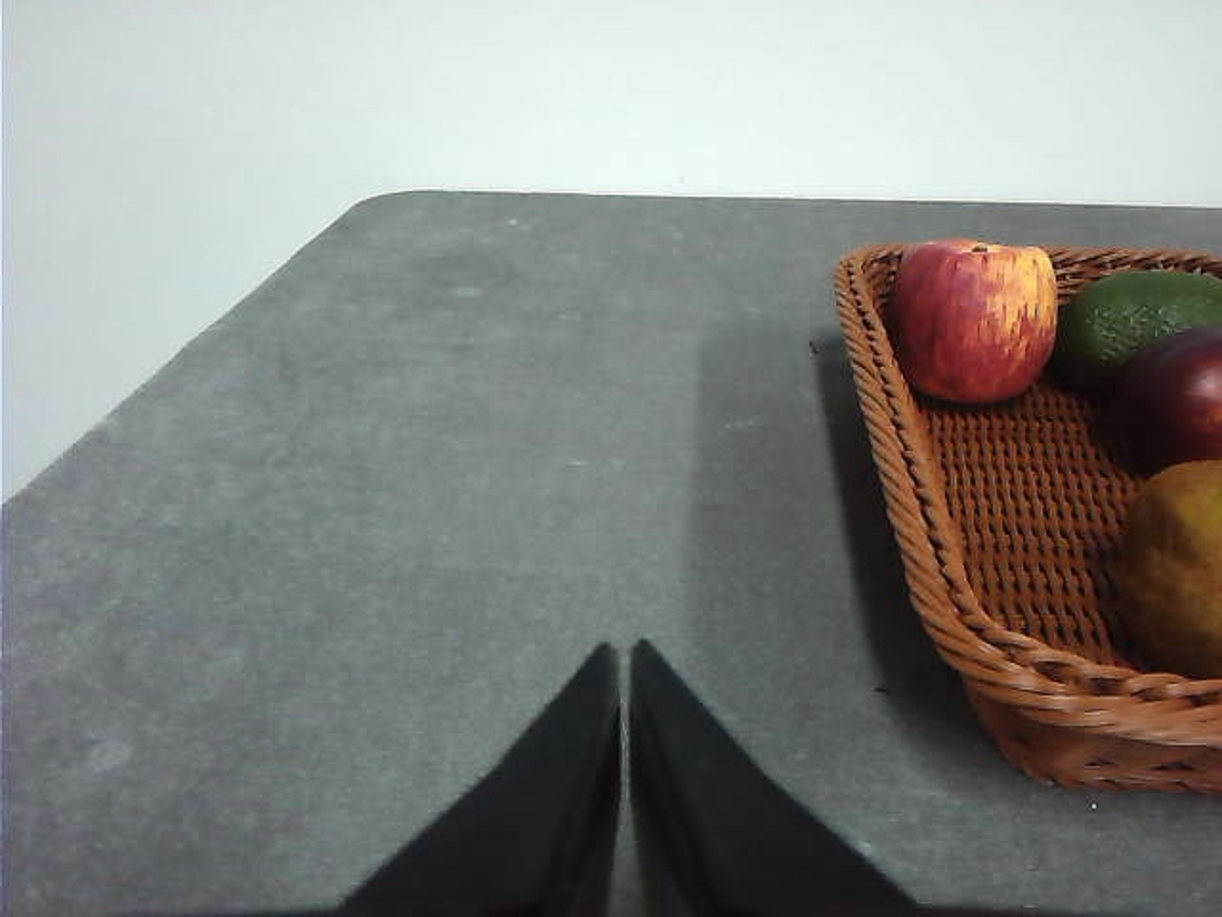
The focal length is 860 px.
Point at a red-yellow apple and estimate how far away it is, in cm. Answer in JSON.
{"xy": [974, 304], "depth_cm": 35.5}
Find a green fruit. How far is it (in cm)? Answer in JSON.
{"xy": [1127, 310], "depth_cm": 36.9}
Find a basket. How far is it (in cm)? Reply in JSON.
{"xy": [1007, 495], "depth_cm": 33.4}
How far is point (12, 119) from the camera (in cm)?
70.2
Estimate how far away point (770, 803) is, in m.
0.080
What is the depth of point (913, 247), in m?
0.393
